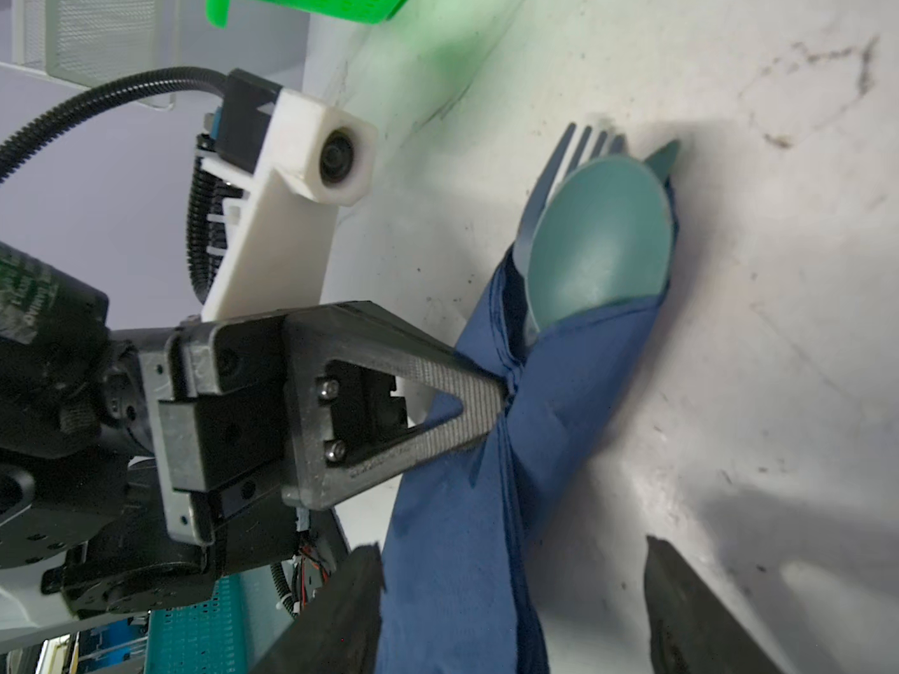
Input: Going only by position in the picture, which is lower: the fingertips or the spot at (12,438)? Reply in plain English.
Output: In the picture, the fingertips appear lower than the spot at (12,438).
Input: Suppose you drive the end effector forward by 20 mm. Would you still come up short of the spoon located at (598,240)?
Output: Yes
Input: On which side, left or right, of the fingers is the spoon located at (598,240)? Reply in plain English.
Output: Looks like right.
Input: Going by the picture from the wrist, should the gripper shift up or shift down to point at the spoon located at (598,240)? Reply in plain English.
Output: Up, toward the spoon located at (598,240).
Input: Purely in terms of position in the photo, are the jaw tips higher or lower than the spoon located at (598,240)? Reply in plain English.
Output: In the photo, the jaw tips appear lower than the spoon located at (598,240).
